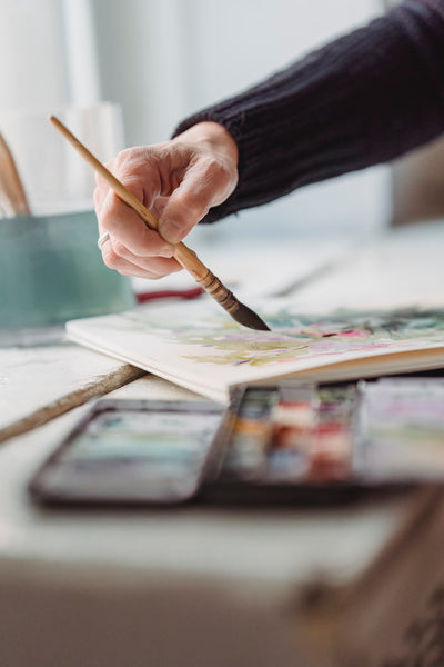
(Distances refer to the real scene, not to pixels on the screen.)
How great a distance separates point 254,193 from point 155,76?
797 mm

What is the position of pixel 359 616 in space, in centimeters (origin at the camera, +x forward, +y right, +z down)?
(26, 4, 9)

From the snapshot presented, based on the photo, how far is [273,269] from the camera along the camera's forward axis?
1064mm

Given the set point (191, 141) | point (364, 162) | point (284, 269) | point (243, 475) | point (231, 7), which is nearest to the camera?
point (243, 475)

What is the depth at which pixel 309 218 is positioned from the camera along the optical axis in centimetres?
155

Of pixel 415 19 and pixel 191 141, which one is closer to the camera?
pixel 191 141

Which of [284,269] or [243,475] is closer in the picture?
[243,475]

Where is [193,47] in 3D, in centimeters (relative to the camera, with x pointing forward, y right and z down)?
(151, -5, -53)

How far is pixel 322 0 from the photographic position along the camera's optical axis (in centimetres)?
148

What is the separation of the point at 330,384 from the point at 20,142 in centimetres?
37

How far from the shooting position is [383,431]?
1.15 ft

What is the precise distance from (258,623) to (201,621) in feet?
0.07

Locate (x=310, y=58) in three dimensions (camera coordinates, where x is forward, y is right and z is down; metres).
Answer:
(0.83, 0.09, -0.28)

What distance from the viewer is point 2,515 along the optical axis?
0.33 m

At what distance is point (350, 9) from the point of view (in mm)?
1467

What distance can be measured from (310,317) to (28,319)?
23cm

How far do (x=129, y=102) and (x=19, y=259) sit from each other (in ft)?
2.78

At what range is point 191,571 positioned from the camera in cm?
28

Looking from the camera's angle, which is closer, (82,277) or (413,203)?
(82,277)

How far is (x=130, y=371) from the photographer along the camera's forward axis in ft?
1.79

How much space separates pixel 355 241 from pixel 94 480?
1.06m

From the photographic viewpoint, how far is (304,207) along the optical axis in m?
1.55

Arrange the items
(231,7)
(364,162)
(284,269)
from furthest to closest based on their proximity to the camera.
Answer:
(231,7)
(284,269)
(364,162)
